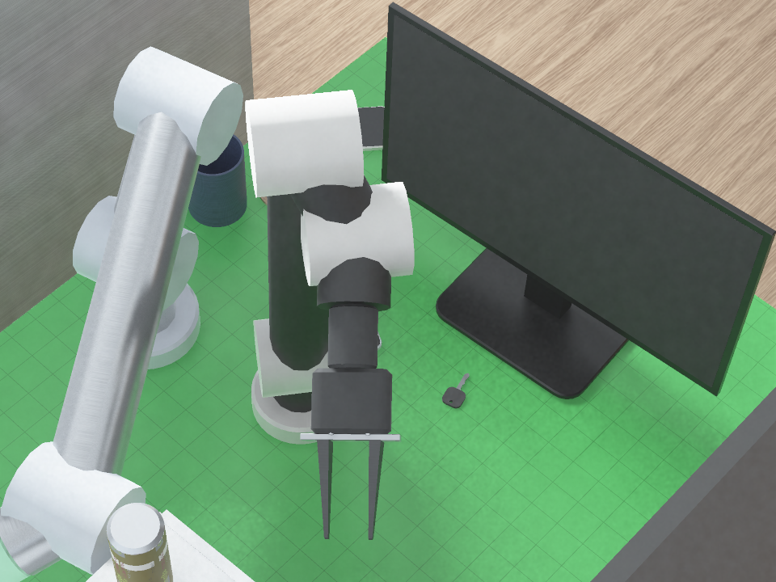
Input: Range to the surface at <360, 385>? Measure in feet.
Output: Roughly 5.2 feet.
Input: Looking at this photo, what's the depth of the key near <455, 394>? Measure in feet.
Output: Roughly 6.9 feet.
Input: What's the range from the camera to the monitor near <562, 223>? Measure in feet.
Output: Roughly 6.6 feet.
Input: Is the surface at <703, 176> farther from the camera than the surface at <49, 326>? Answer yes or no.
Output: Yes.
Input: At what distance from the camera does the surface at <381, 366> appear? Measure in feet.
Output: Roughly 6.9 feet.
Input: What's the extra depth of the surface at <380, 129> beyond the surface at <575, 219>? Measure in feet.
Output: Roughly 1.2 feet.
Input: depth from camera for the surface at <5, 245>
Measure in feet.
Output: Roughly 8.4 feet.
